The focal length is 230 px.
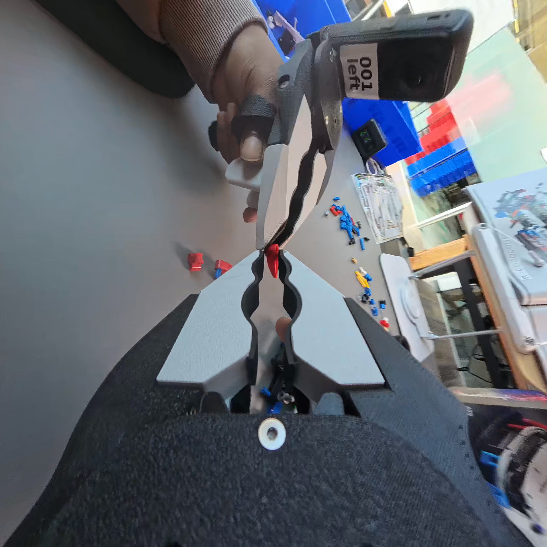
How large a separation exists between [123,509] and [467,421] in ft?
1.948

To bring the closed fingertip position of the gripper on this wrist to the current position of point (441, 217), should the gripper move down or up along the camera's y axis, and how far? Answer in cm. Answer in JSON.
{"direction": "up", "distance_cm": 85.0}

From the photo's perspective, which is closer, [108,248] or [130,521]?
[130,521]

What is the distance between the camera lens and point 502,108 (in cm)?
335.6

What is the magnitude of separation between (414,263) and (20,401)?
288.2 centimetres

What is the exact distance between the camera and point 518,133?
320.1 centimetres

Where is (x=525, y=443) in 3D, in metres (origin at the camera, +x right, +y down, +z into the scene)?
(0.409, 0.276, 0.373)

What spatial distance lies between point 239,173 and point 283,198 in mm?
45

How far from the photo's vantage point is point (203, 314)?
86 mm

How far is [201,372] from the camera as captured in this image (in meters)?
0.066

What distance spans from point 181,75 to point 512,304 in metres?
0.525

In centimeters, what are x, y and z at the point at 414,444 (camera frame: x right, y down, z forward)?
(3.1, 3.8, 5.1)

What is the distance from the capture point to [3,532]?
0.100 metres

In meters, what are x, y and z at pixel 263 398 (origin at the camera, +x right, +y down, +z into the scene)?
(-0.009, 0.111, 0.204)

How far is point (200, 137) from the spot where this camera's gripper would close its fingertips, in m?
0.175

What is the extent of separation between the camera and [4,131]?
0.138m

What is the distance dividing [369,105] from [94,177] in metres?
0.615

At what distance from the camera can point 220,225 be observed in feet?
0.745

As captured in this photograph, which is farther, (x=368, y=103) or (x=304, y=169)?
(x=368, y=103)

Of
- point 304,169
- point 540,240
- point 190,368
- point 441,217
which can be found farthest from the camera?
point 441,217

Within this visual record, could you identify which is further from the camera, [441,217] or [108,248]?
[441,217]

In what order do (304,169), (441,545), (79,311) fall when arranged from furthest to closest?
(304,169)
(79,311)
(441,545)

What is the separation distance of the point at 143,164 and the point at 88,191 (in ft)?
0.168

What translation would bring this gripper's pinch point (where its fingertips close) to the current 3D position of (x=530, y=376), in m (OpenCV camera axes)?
(0.358, 0.158, 0.167)

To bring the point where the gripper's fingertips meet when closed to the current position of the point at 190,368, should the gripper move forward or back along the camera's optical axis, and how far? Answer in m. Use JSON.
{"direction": "back", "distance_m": 0.086}

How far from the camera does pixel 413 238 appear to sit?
3379 millimetres

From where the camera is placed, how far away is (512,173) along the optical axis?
10.575 ft
